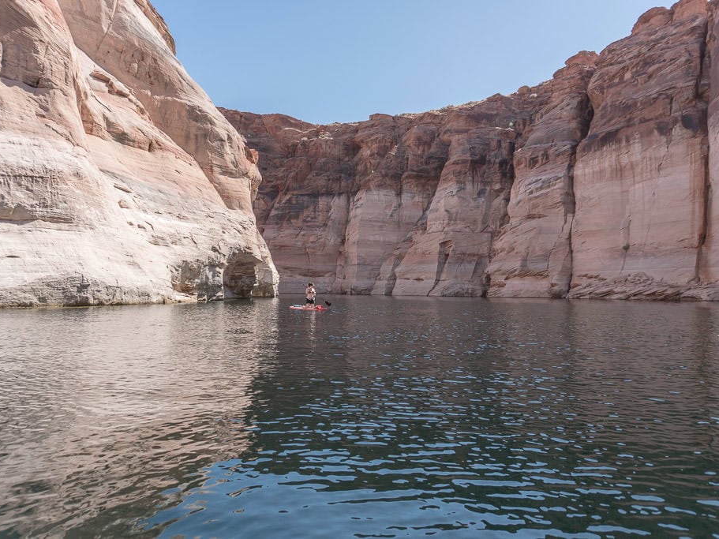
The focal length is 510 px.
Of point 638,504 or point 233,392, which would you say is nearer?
point 638,504

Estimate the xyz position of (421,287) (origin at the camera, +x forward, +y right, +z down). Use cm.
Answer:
(7385, 889, 261)

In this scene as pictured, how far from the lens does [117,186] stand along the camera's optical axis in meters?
32.7

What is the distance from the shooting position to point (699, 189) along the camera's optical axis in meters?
48.1

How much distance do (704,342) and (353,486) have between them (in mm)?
15054

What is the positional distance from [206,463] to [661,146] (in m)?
57.0

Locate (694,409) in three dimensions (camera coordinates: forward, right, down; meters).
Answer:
(8.35, 5.33, 2.22)

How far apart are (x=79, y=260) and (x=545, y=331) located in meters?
22.2

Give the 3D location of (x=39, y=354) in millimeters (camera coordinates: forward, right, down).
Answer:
(11670, -7419, 1980)

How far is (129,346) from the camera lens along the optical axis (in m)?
13.5

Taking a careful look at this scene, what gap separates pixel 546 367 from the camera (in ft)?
39.7

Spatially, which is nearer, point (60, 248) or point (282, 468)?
point (282, 468)

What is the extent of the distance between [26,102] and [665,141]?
53.6m

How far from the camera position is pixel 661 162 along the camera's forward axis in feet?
167

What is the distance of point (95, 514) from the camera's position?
4383 mm

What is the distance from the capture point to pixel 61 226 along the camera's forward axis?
26056 mm

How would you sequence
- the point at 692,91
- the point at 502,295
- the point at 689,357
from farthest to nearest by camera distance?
the point at 502,295 → the point at 692,91 → the point at 689,357

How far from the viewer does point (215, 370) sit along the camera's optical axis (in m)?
10.9

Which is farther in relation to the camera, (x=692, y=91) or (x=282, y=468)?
(x=692, y=91)

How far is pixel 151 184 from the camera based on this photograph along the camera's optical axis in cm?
3668

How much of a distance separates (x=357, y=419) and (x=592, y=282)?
5319cm

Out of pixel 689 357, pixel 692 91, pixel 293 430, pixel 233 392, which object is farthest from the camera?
pixel 692 91

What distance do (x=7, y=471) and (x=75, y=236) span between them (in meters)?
24.1
